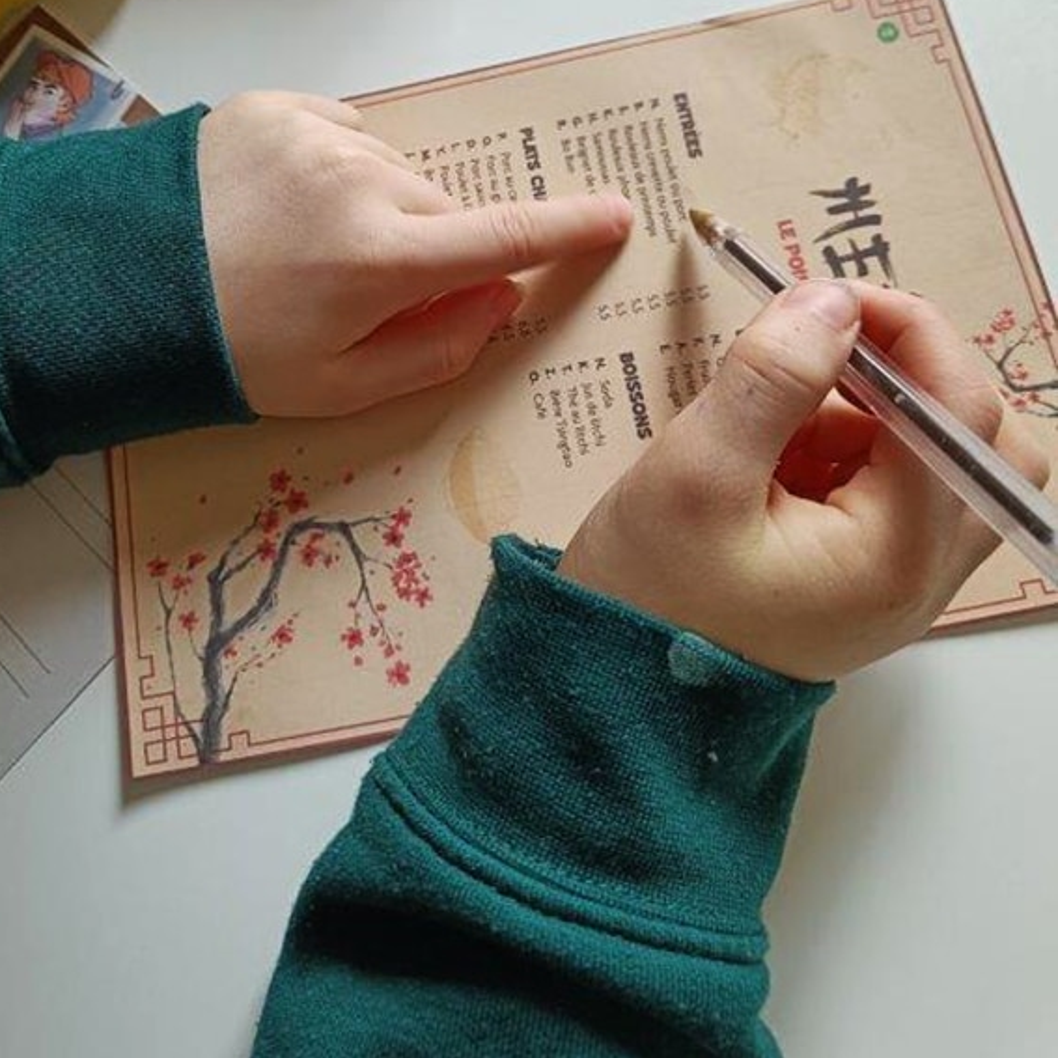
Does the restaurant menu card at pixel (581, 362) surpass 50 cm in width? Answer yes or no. No
